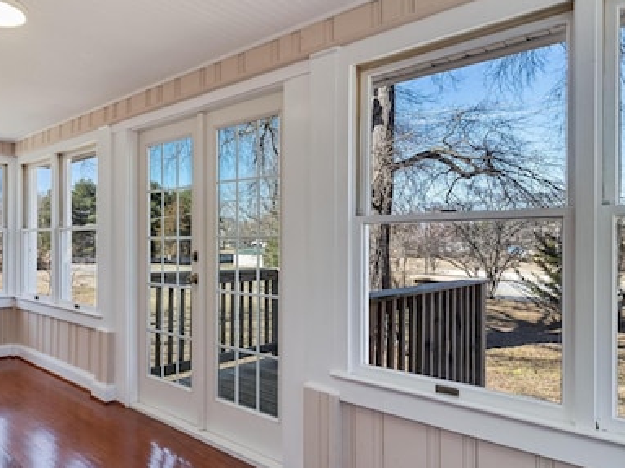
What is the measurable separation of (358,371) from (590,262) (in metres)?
1.05

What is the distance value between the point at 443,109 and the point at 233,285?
154cm

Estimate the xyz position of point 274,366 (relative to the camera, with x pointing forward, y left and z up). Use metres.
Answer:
(2.66, 0.24, -0.79)

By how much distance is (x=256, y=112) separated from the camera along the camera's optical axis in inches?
109

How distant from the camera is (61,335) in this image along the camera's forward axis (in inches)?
159

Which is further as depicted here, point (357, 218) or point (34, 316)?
point (34, 316)

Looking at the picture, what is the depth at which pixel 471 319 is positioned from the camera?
2.23 metres

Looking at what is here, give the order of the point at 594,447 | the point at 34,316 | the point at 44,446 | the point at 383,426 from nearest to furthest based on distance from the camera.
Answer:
the point at 594,447
the point at 383,426
the point at 44,446
the point at 34,316

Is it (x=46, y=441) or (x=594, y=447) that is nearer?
(x=594, y=447)

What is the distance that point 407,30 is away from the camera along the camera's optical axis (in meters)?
2.18

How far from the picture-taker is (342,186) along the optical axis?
91.2 inches

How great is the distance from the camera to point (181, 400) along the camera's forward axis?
311 cm

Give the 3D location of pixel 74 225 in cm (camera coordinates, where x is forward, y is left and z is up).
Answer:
(414, 235, 9)

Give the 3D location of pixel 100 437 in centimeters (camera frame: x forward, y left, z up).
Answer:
(281, 143, -138)

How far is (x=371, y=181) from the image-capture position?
2354 mm

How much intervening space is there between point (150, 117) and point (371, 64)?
1.75 meters

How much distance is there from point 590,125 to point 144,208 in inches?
111

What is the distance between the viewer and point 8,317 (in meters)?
4.60

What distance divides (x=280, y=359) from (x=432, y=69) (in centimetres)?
167

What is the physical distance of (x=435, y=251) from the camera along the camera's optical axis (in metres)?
2.23

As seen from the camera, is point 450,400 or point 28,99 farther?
point 28,99

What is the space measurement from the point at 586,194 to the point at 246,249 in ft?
5.62

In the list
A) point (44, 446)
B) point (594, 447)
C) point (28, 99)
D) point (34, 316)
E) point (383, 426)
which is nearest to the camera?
point (594, 447)
